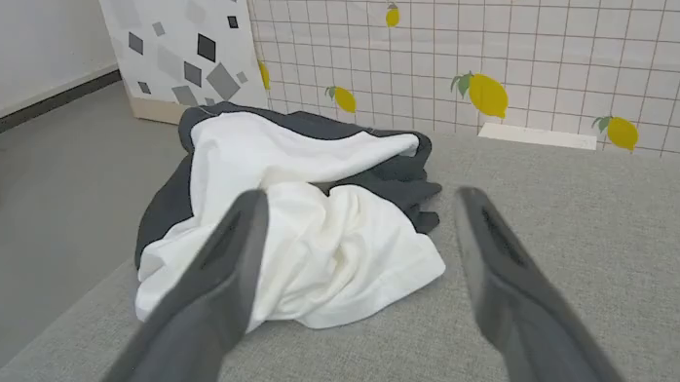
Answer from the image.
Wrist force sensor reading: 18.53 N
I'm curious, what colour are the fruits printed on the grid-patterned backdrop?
The printed fruits are yellow.
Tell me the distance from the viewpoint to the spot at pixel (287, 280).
About 293 mm from the camera.
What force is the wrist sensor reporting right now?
18.53 N
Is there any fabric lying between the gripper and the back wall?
Yes, there is.
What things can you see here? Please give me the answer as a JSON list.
["white cloth", "dark cloth", "grey surface", "grid-patterned backdrop with fruit pictures", "white panel with grey and black squares", "two gripper fingers"]
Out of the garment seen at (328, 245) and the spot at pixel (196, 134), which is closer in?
I'd say the garment seen at (328, 245).
